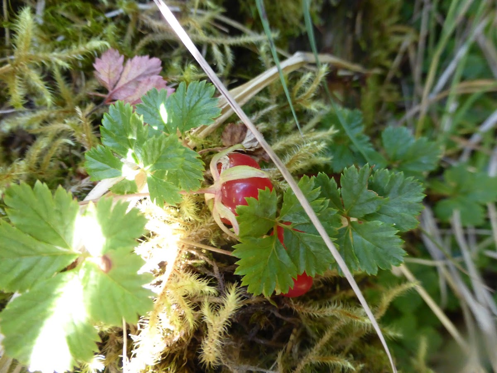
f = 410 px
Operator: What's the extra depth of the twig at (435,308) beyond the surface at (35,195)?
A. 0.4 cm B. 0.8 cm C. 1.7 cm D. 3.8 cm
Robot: D
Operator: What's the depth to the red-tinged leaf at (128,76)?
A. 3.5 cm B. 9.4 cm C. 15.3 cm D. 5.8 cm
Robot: B
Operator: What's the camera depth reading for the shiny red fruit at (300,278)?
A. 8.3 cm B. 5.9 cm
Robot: A
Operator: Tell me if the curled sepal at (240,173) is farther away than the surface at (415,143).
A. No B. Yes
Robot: A
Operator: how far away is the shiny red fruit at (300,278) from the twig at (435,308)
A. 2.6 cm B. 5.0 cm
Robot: B
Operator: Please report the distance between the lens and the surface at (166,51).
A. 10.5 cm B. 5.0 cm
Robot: A
